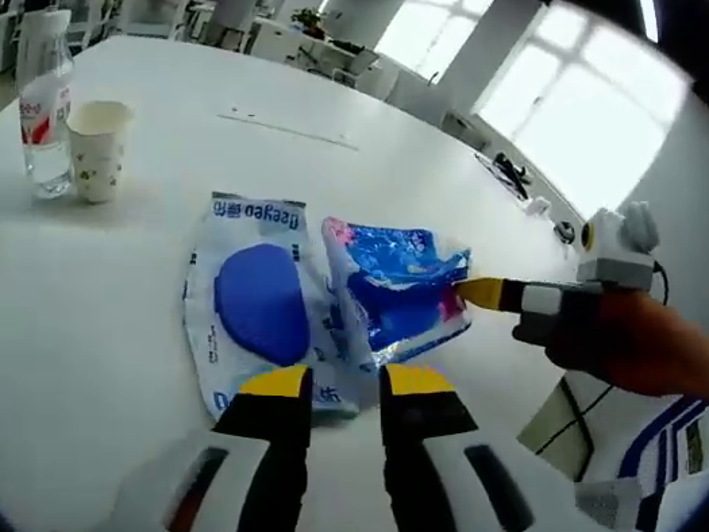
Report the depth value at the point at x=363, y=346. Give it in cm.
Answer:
17.0 cm.
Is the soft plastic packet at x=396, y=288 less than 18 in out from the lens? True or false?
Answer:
True.
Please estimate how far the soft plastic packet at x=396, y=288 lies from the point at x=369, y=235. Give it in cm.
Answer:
5.1 cm.
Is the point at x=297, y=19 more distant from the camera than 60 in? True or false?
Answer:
True.
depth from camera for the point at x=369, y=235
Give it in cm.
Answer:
21.2 cm.
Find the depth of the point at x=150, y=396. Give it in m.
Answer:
0.135 m.
